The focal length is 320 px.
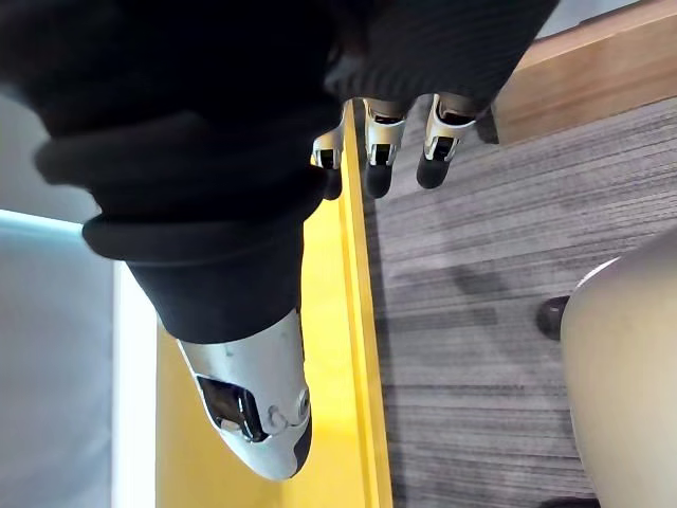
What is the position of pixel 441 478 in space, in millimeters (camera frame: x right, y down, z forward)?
(193, 374, 551)

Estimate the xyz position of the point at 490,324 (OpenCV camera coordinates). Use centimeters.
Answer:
(27.8, 10.5, 55.4)

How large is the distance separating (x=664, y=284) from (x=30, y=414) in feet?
3.317

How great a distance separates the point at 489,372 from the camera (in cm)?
54.3

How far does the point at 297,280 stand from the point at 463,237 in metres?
0.585

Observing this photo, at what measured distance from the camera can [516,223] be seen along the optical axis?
1.827 feet

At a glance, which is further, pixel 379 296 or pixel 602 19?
pixel 379 296

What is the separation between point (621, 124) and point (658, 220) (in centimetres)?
16.6

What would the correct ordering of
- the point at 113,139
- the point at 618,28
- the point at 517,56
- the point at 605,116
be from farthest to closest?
the point at 605,116 → the point at 618,28 → the point at 517,56 → the point at 113,139

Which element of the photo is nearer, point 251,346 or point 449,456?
point 251,346

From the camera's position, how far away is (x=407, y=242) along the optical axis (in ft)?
2.121

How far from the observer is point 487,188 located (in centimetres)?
58.9

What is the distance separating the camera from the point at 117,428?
0.817 meters

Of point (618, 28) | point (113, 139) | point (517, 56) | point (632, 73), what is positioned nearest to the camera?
point (113, 139)

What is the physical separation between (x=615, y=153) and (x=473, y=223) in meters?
0.231

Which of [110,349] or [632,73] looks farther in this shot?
[110,349]

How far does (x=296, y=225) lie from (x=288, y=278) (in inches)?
0.48

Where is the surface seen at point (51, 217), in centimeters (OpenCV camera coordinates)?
(-68.5, -11.4, 77.5)

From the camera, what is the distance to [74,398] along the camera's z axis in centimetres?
75.6

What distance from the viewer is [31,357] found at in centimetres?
69.9

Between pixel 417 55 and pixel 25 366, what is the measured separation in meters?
0.966

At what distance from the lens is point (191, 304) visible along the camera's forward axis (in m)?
0.062

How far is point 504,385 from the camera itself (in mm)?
530
